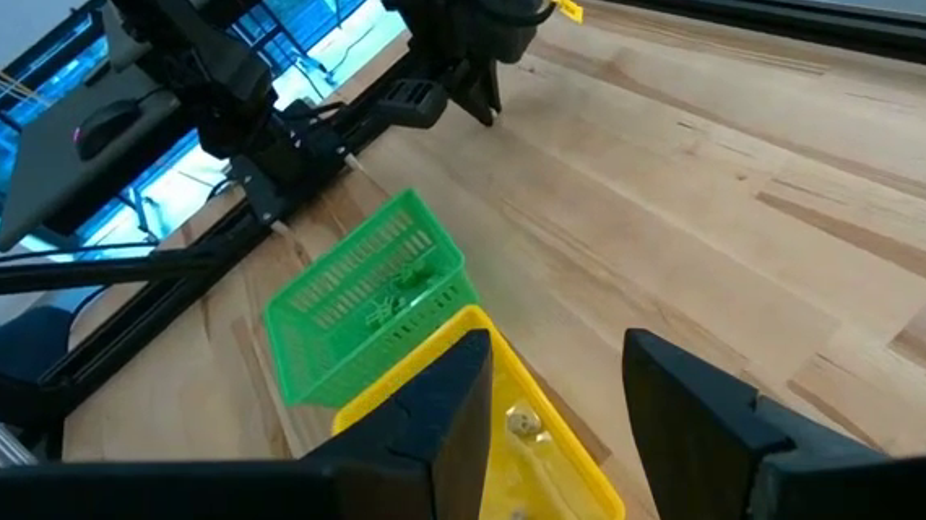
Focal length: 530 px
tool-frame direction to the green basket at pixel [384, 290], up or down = Down.
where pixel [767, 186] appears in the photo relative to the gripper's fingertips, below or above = Above.
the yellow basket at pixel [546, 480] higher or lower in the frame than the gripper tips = Lower.
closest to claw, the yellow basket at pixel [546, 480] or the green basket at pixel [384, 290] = The yellow basket.
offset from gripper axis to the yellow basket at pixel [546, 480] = 0.3 inches right, 6.4 inches down.
